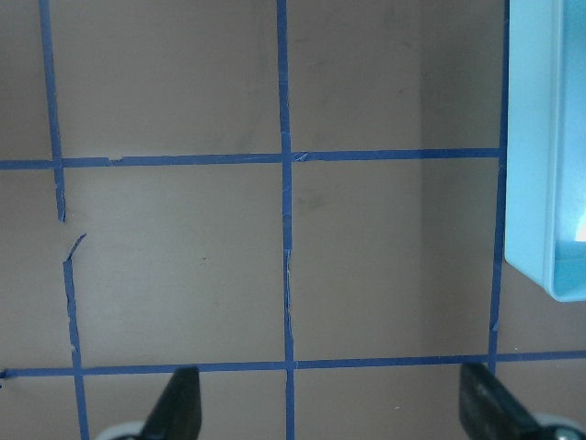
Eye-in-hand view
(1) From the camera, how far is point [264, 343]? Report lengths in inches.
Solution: Around 19.6 in.
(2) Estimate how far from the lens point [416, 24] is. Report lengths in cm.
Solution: Around 44.4 cm.
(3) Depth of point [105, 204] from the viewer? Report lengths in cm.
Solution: Around 46.9 cm.
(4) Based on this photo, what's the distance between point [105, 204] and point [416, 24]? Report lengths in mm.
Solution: Around 383 mm.
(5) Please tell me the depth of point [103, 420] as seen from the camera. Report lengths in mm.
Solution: Around 510 mm.
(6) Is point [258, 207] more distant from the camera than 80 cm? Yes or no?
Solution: No.
